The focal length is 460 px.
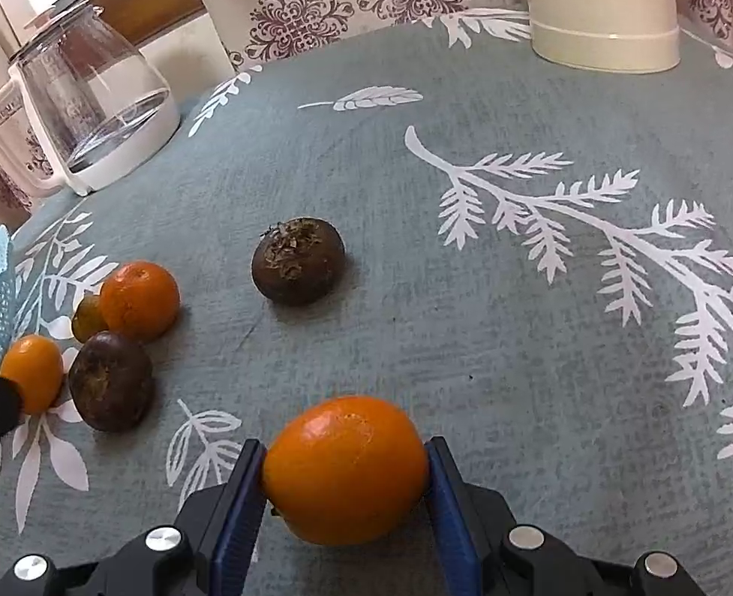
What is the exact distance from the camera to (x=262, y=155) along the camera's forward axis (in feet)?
0.992

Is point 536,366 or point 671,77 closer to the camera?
point 536,366

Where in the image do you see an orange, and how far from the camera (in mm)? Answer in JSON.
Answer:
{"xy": [347, 470], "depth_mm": 98}

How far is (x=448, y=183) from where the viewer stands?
0.708ft

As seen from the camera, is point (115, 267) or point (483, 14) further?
point (483, 14)

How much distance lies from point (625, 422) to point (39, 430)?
261mm

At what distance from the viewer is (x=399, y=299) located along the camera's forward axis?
17.5 centimetres

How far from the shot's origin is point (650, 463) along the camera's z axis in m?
0.104

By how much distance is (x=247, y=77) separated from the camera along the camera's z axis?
0.475 meters

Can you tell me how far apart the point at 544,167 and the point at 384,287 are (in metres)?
0.101

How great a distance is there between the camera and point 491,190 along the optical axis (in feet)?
0.664

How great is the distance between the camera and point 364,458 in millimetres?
99

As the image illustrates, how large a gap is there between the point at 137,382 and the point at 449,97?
0.820 feet

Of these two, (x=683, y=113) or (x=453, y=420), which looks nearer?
(x=453, y=420)

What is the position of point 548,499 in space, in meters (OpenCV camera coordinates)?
(0.049, 0.053, 0.108)

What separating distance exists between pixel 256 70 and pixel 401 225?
0.390m

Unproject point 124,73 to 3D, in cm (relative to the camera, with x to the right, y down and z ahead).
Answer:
(-25.2, -24.5, 40.2)

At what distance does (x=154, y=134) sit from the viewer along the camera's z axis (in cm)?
42.6
